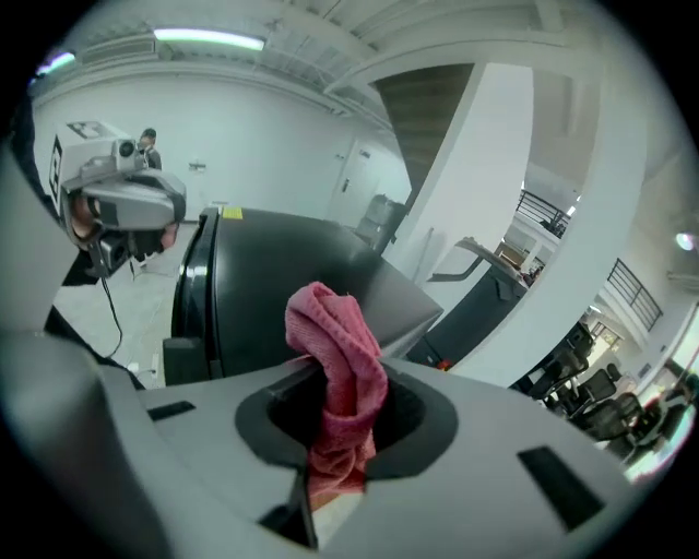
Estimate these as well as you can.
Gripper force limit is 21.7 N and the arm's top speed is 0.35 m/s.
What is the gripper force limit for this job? The gripper force limit is 21.7 N.
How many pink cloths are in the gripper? There is one pink cloth in the gripper.
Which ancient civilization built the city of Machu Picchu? The Inca civilization built Machu Picchu.
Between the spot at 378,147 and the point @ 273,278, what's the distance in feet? 14
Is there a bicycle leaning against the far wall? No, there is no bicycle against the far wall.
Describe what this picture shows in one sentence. A fisheye view from a gripper holding a crumpled pink cloth, with a large dark, glossy box-shaped object, another hand-held device and a bright white indoor space behind it.
